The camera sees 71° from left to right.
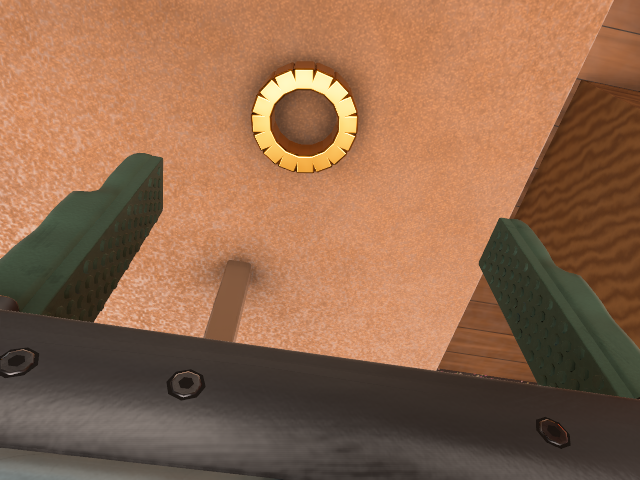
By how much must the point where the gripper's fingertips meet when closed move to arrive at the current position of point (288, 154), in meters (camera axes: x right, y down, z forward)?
(-0.029, -0.059, 0.205)

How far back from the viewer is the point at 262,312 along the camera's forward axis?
0.482 meters

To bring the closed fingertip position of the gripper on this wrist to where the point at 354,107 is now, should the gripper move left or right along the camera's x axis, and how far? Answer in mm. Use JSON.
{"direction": "right", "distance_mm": 22}

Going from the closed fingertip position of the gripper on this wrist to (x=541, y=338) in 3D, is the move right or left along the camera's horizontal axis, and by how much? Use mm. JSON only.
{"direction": "right", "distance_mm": 54}

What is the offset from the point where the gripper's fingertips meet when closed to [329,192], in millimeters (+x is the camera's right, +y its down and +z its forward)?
(5, -34, 252)

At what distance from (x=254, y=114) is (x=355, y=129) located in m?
0.077

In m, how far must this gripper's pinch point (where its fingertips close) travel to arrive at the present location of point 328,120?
0.234

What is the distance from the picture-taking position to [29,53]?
34.4 centimetres

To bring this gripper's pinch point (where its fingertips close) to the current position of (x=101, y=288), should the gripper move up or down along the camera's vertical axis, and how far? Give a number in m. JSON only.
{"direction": "down", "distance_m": 0.020}

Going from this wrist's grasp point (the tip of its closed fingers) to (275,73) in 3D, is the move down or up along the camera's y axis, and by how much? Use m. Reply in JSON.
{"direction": "up", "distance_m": 0.113}

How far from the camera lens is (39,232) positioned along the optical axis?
0.323 feet

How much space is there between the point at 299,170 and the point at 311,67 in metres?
0.080

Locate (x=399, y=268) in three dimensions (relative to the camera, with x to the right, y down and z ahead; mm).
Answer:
(79, 28, 448)

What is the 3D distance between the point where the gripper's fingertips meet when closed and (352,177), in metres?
0.249

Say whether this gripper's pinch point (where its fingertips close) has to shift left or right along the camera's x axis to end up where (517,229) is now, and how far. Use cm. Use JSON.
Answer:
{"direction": "right", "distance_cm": 6.0}

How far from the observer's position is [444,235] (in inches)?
16.82

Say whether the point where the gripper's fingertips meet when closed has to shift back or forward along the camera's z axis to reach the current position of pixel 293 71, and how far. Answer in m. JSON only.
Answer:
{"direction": "forward", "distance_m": 0.173}

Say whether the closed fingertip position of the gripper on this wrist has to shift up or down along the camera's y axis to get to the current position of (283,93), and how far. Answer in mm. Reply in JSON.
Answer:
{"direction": "up", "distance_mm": 99}

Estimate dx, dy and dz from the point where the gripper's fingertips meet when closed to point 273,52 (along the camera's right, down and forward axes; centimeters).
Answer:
(-3.9, -13.3, 18.9)

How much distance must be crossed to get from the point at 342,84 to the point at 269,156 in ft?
0.260
